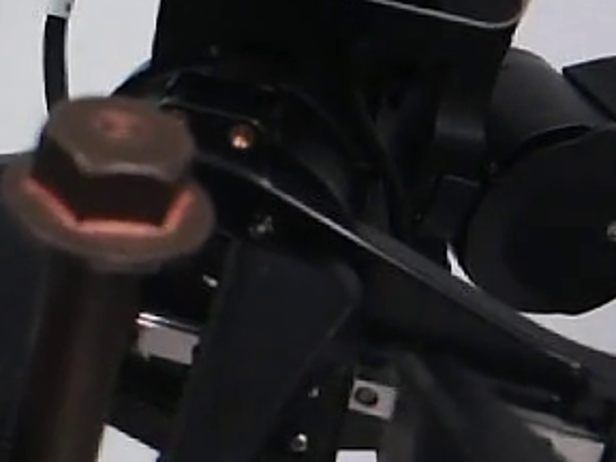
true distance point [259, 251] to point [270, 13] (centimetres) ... 7
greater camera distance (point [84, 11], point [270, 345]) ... point [84, 11]
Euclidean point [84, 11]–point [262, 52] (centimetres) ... 47
